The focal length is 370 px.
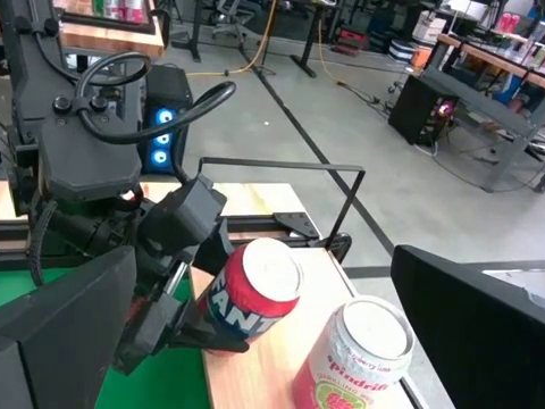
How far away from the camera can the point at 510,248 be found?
2297 millimetres

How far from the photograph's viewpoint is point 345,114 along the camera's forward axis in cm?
353.6

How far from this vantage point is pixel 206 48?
4212 mm

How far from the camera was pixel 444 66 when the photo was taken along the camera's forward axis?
3400mm

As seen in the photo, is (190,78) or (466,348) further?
(190,78)

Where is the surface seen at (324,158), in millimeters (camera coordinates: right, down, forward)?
(363, -331, 2697)

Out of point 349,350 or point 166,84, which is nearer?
point 349,350

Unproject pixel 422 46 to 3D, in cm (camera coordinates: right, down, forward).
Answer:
(192.9, -204.7, 491.7)

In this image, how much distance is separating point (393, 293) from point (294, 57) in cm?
368.0

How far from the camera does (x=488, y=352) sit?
0.08 meters

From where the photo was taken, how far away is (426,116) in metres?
3.13

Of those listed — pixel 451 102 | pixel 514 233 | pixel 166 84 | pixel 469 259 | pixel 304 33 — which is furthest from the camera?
pixel 304 33

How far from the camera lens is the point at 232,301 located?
0.919ft

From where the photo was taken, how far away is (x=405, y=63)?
5241mm

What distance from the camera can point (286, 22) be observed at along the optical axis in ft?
14.89

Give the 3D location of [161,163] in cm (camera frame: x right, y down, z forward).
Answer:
(-58.5, -21.9, 190.3)

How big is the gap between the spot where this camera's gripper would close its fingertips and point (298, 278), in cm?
19.1

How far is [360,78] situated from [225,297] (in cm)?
450.0

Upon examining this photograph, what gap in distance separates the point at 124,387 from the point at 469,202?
2750 mm

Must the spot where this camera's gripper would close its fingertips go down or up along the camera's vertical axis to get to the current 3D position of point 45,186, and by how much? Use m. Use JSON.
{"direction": "up", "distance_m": 0.029}

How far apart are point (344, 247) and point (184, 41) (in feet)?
13.61

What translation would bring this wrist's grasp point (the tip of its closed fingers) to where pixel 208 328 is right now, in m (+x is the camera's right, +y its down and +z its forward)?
(-0.051, 0.080, 0.179)

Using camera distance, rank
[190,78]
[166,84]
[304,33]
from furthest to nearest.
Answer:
[304,33] → [190,78] → [166,84]

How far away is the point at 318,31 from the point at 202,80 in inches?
77.50

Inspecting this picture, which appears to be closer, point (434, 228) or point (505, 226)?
point (434, 228)

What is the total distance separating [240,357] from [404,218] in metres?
2.09

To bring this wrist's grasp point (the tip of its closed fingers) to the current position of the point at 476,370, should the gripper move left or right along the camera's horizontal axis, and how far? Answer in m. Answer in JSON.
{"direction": "right", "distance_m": 0.042}
